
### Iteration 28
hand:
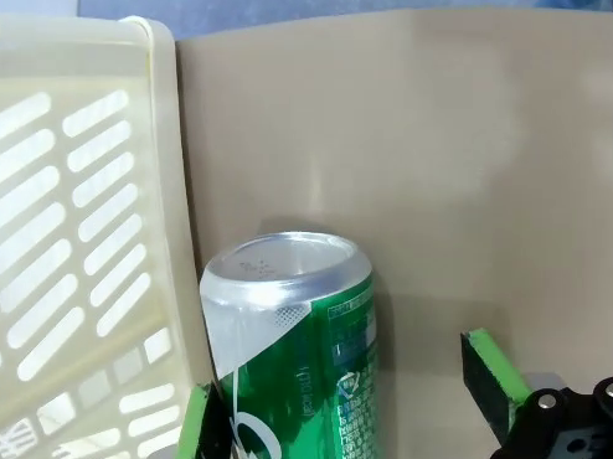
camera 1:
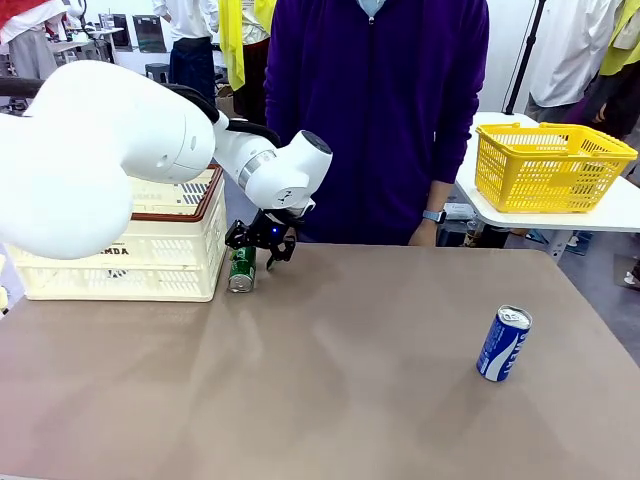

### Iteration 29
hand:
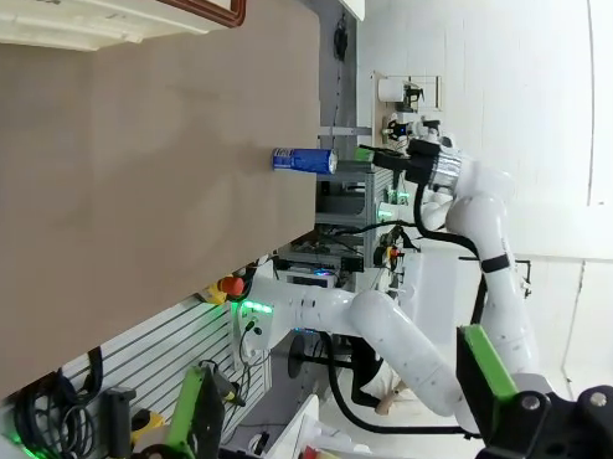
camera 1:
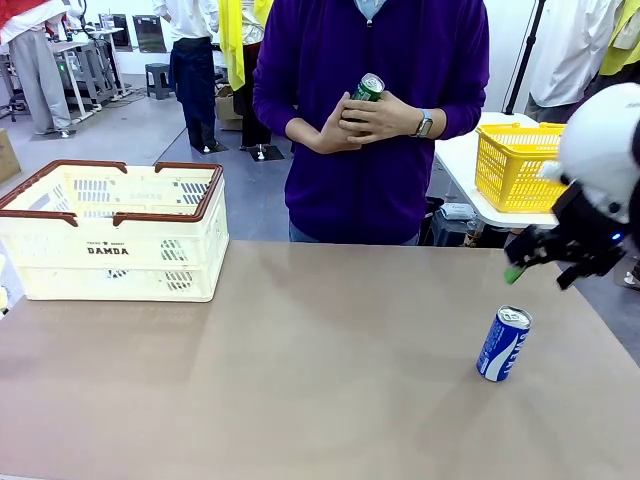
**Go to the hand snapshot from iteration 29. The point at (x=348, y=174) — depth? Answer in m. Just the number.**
2.923

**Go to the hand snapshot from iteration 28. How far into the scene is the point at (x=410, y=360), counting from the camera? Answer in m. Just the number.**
0.152

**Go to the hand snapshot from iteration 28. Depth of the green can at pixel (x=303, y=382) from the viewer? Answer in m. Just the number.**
0.116

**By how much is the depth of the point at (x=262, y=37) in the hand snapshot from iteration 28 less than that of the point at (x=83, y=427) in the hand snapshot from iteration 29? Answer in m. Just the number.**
0.446

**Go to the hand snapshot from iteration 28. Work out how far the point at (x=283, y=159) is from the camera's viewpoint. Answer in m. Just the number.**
0.154

